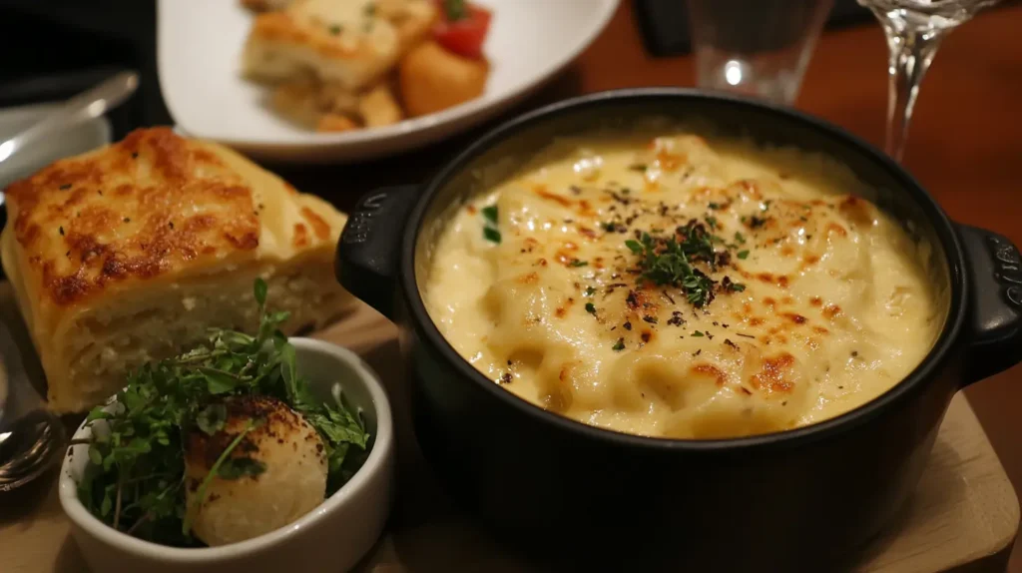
At its longest, the creamy cheese sauce measures roughly 149 mm.
Measured from the camera, the farther of the wine glass stem and the chopped parsley at pixel x=677, y=262 is the wine glass stem.
In the real scene, the chopped parsley at pixel x=677, y=262 and the wine glass stem at pixel x=905, y=76 are separated by 132 mm, point to point.
The chopped parsley at pixel x=677, y=262 measures 28 mm across.
Between the golden bread crust at pixel x=131, y=214 and the green herb garnish at pixel x=199, y=404, the lens is nearest to the green herb garnish.
Seen from the camera, the pot handle at pixel x=375, y=246 lies at a depth of 404 mm.
From the lens, the creamy cheese sauce is about 407 mm away.
